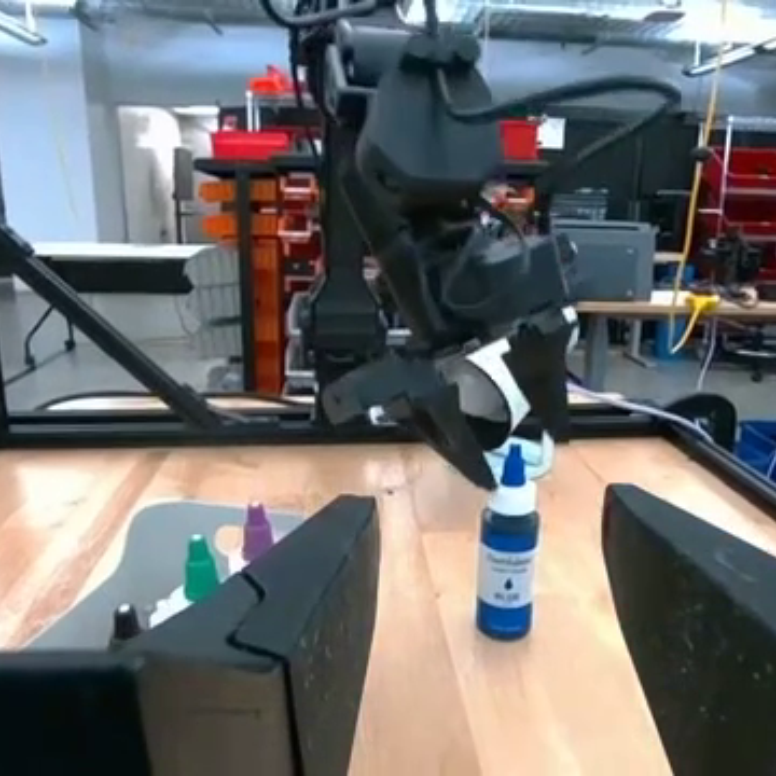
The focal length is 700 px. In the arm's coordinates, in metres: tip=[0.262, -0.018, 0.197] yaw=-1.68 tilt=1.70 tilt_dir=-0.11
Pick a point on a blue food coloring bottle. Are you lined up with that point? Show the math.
Blue food coloring bottle: pixel (511, 565)
Going straight down, the gripper lands: below the picture
Error right in the picture ~ 0.038 m
Error up in the picture ~ 0.255 m
Picture right, in the arm's axes = (cos(yaw), sin(yaw)) = (cos(-1.68), sin(-1.68)) = (-0.109, -0.994)
Picture up, in the arm's axes = (-sin(yaw), cos(yaw)) = (0.994, -0.109)
Move = error right * picture right + error up * picture up = 0.038 * (-0.109, -0.994) + 0.255 * (0.994, -0.109) = (0.249, -0.066) m
Goal = tip + move = (0.262, -0.018) + (0.249, -0.066) = (0.511, -0.084) m
Length of the move = sqrt(0.249**2 + (-0.066)**2) = 0.258 m
Lined up (within 0.02 m)? 0.258 >= 0.02, so no
